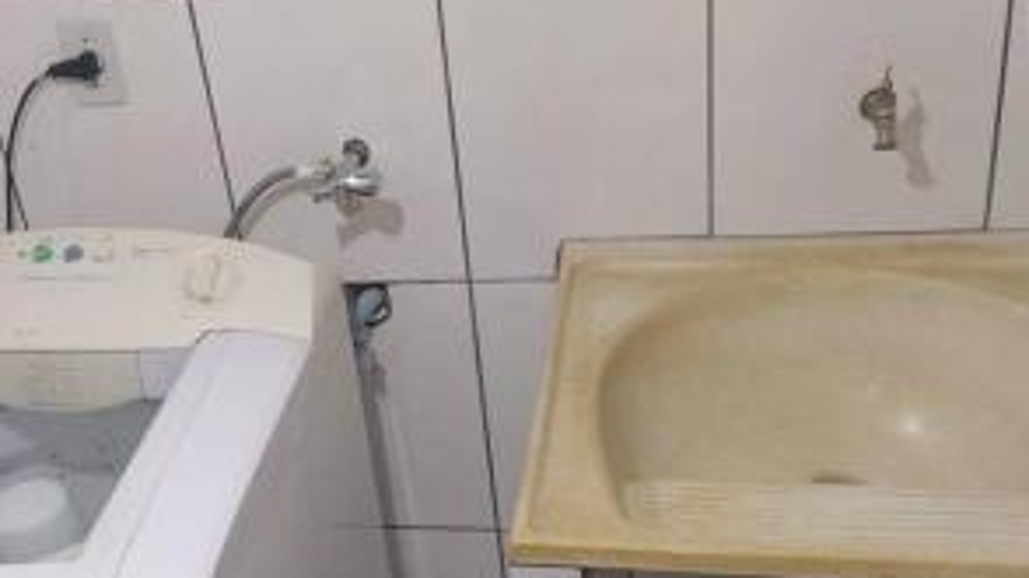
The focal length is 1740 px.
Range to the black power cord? The range from the camera to the black power cord is 1.94 m.
